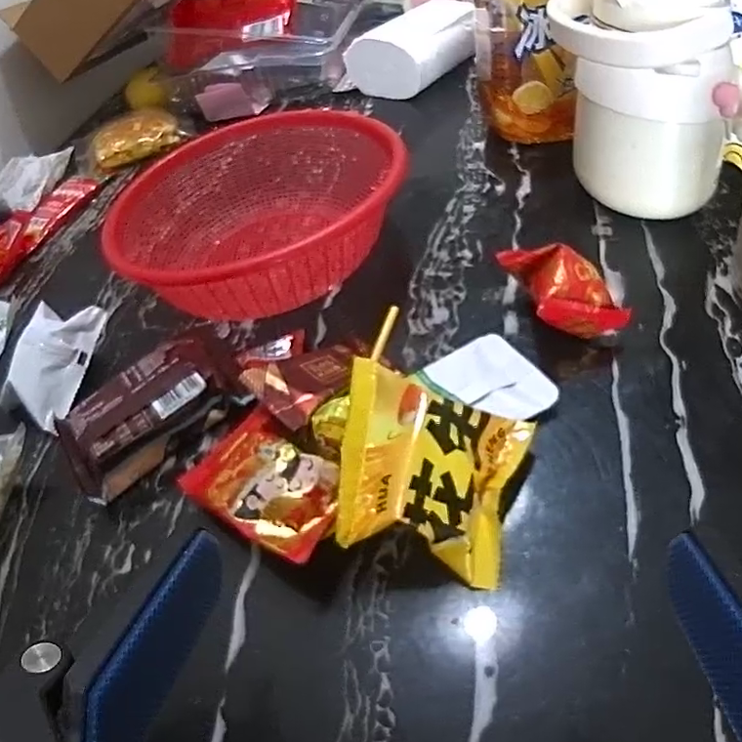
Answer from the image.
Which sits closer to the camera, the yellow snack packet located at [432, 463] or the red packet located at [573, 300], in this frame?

the yellow snack packet

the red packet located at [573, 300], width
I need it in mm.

55 millimetres

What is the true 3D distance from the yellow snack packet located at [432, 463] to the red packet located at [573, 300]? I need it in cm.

10.8 centimetres

